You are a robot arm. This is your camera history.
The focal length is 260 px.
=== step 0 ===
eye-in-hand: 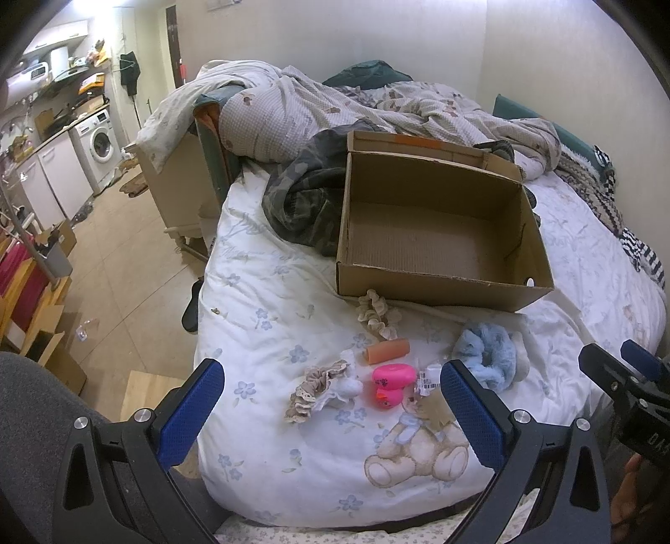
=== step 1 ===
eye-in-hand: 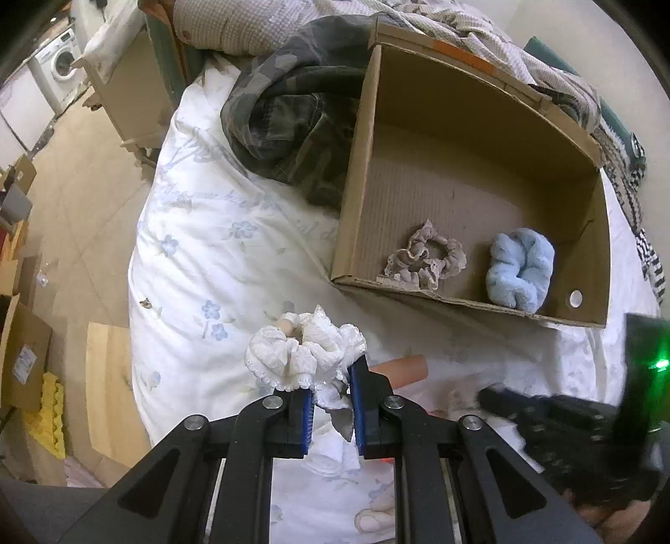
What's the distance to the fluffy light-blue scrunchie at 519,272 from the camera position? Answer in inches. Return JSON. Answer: {"result_in": 8.2}
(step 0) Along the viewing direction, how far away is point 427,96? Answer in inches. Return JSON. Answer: {"result_in": 33.9}
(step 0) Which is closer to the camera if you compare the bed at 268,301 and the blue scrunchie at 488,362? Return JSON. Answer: {"result": "blue scrunchie"}
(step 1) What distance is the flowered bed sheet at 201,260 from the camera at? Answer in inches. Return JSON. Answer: {"result_in": 7.9}
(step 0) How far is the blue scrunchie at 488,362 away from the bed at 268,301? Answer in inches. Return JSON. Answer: {"result_in": 11.4}
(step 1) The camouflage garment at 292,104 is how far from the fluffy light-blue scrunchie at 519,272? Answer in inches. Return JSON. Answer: {"result_in": 10.9}
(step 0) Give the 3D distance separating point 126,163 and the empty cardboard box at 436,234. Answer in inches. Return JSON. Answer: {"result_in": 124.4}
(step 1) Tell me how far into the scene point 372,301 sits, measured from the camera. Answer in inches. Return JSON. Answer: {"result_in": 8.2}
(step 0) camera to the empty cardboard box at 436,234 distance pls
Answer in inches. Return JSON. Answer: {"result_in": 15.2}
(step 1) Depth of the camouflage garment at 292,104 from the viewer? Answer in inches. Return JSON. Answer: {"result_in": 8.0}
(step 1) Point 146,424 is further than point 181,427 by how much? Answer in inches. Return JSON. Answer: {"result_in": 3.5}
